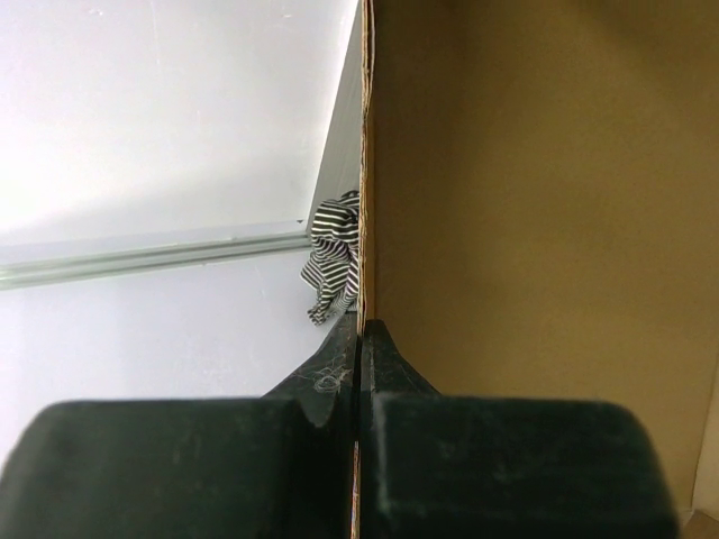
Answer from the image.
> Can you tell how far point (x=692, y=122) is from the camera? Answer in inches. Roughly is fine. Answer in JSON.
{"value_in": 8}
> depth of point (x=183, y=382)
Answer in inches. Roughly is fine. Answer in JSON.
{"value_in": 27}
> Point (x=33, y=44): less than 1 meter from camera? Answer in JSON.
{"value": true}
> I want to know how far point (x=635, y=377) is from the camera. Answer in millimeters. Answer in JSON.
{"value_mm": 221}
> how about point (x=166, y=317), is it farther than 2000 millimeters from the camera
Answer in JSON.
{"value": false}
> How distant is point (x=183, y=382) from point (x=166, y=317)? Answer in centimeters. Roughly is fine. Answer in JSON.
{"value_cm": 12}
